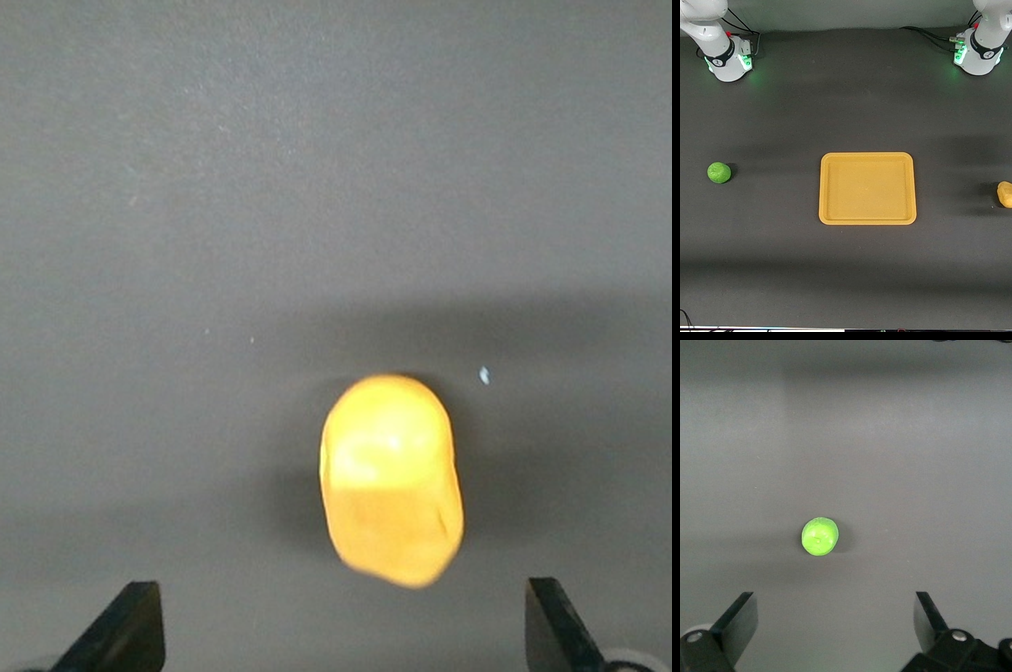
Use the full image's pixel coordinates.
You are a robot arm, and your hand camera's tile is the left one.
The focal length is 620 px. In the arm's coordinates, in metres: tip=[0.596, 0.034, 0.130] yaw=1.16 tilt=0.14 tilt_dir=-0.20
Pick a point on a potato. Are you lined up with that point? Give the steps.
Potato: pixel (393, 480)
Where the gripper would land: (352, 490)
Error right in the picture: about 0.017 m
Error up in the picture: about 0.004 m
Picture right, in the arm's axes = (cos(yaw), sin(yaw)) = (cos(1.16), sin(1.16)) = (0.399, 0.917)
Picture up, in the arm's axes = (-sin(yaw), cos(yaw)) = (-0.917, 0.399)
Move = error right * picture right + error up * picture up = 0.017 * (0.399, 0.917) + 0.004 * (-0.917, 0.399) = (0.003, 0.017) m
Goal = tip + move = (0.596, 0.034) + (0.003, 0.017) = (0.599, 0.051) m
Length of the move = sqrt(0.003^2 + 0.017^2) = 0.017 m
Lined up (within 0.02 m)? 0.017 < 0.02, so yes
